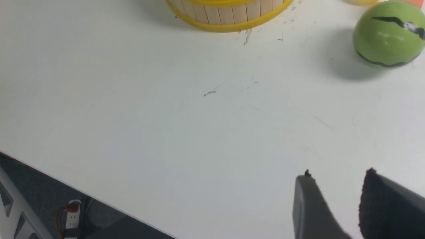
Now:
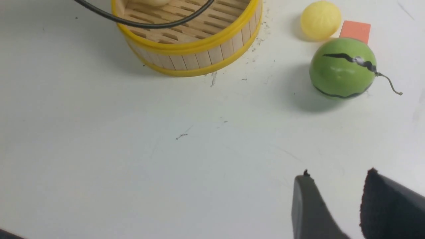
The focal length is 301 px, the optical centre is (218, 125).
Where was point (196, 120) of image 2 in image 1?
[225, 78]
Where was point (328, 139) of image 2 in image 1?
[363, 110]
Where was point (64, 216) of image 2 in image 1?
[90, 160]
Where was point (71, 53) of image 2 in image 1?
out of view
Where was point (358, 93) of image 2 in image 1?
[403, 62]
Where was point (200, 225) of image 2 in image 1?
[222, 182]
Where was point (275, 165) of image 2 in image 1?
[304, 131]
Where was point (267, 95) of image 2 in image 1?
[303, 58]
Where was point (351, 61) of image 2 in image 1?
[402, 26]
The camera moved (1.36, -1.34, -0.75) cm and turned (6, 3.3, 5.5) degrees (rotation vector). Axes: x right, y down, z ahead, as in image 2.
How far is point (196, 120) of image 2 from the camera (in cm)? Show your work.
Match in image 1: (225, 78)
Lens distortion: small
With the camera's turn undone = (225, 78) rotated by (-6, -3.3, -5.5) degrees = (205, 110)
Parallax in y = 110 - 120 = -10 px
Pixels from centre = 110 - 125 = -15 px
Depth = (focal length * move down - pixels from centre * move ahead) / parallax = (301 * (-1.34) - (-15) * (-0.75)) / (-10) = (-403.34 - 11.25) / (-10) = -414.59 / (-10) = 41.5 cm
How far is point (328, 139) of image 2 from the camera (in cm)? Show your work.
Match in image 1: (363, 110)
Lens distortion: small
With the camera's turn undone = (363, 110) rotated by (-6, -3.3, -5.5) degrees = (341, 129)
Parallax in x = 341 - 328 = 13 px
Pixels from centre = 341 - 218 = 123 px
Depth = (focal length * move right - pixels from centre * move ahead) / parallax = (301 * 1.36 - 123 * (-0.75)) / 13 = (409.36 - (-92.25)) / 13 = 501.61 / 13 = 38.6 cm
